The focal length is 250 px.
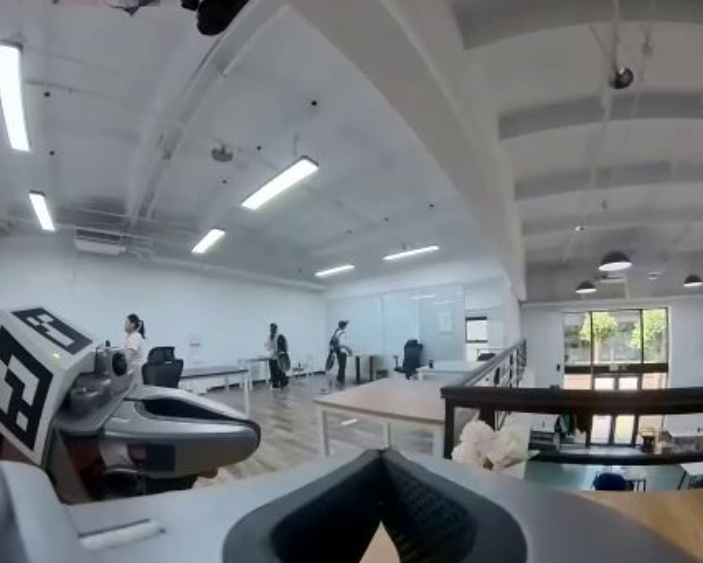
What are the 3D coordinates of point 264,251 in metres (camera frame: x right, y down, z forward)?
(-2.088, -0.742, 6.016)

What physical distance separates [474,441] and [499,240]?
2508 millimetres

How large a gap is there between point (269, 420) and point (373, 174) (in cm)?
402.7

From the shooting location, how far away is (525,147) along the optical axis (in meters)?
2.88

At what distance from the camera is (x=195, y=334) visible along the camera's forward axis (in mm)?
4891

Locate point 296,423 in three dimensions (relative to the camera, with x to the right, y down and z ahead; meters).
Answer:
(-0.819, 1.949, 3.124)

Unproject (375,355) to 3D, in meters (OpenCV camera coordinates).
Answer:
(0.549, 1.747, 5.673)

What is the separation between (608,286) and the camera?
4.38m

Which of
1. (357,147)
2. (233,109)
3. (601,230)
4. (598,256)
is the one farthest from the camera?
(598,256)

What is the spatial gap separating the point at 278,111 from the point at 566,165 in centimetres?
413.9

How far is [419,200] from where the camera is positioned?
14.875 ft

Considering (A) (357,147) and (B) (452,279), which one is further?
(B) (452,279)

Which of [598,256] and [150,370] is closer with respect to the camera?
[150,370]

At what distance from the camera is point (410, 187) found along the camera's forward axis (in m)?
4.14

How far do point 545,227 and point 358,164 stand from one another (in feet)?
13.14

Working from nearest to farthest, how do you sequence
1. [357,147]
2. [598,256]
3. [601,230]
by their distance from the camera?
[357,147], [601,230], [598,256]

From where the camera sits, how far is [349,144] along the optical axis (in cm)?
319.1

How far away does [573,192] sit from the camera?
10.410 feet

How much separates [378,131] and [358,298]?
12.681 feet

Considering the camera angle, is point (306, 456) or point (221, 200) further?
point (221, 200)

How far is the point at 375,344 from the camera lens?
579.4 cm

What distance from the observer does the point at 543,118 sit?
2.34m

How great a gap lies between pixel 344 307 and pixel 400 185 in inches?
126.80
